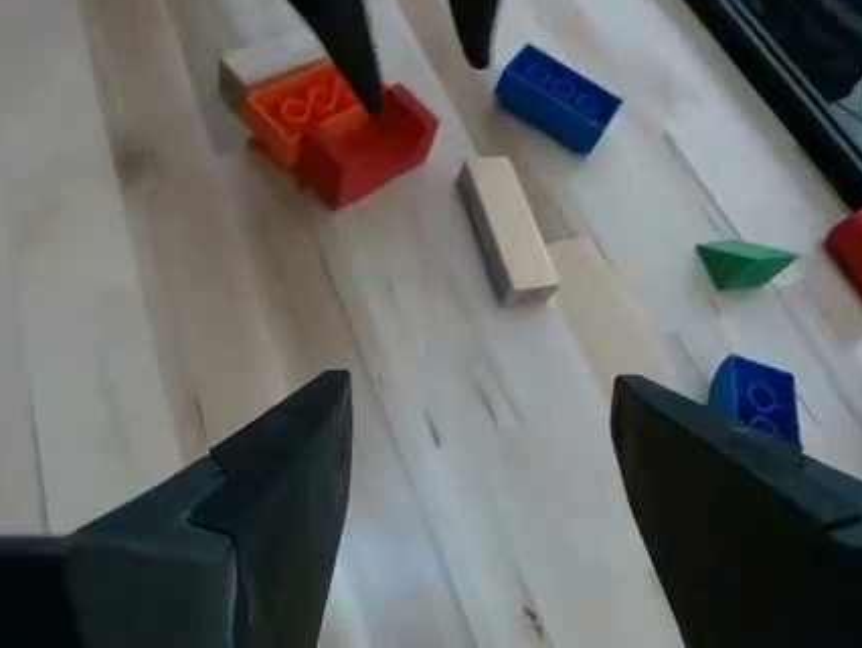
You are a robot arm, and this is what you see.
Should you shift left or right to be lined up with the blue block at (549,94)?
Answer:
right
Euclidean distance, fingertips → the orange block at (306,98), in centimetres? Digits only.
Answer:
24.3
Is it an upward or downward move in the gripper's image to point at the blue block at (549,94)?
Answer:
up
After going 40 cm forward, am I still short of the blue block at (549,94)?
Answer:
No.
